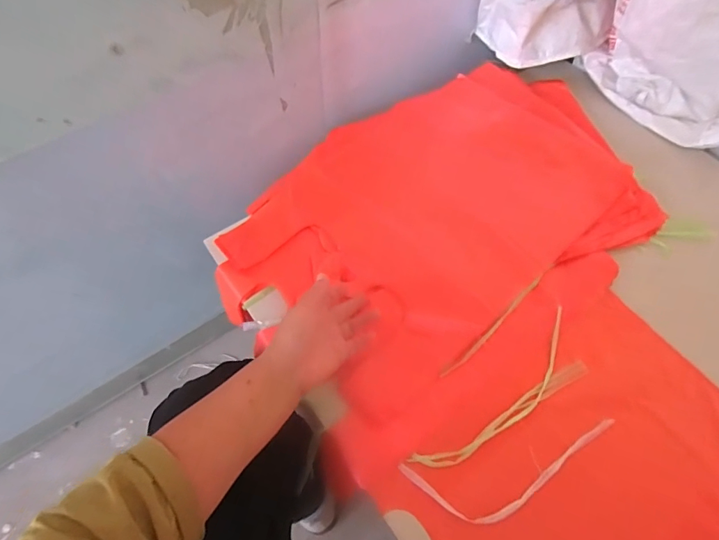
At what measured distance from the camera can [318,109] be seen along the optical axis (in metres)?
0.697

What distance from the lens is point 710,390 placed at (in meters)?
0.565

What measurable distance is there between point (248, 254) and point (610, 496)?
1.747 ft

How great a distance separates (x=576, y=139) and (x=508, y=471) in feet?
1.601

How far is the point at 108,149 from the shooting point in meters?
0.607

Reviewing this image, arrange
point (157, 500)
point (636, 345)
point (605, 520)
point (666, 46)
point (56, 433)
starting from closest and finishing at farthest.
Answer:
point (157, 500) → point (605, 520) → point (636, 345) → point (666, 46) → point (56, 433)

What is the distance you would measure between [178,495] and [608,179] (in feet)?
2.250

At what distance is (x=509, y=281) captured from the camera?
600 millimetres

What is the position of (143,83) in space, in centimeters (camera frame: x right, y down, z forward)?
(-28.5, -24.4, 54.3)

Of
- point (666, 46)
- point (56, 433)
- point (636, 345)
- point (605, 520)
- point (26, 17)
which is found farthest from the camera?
point (56, 433)

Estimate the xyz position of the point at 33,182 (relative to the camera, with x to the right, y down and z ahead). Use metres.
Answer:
(-0.461, -0.123, 0.572)

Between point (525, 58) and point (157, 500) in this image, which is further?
point (525, 58)

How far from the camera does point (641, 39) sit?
70.6cm

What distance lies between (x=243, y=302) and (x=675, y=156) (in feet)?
2.650

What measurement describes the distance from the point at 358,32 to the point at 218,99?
0.798 feet

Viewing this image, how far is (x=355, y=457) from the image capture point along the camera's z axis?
50.0cm

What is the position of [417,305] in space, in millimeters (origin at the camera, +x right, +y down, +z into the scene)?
(76, 48, 570)

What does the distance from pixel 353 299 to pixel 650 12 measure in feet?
2.017

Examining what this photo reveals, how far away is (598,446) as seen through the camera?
1.701ft

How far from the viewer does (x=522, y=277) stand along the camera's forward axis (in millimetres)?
604

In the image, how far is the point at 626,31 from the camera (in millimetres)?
710

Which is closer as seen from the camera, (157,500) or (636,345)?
(157,500)

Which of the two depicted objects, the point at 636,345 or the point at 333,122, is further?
the point at 333,122
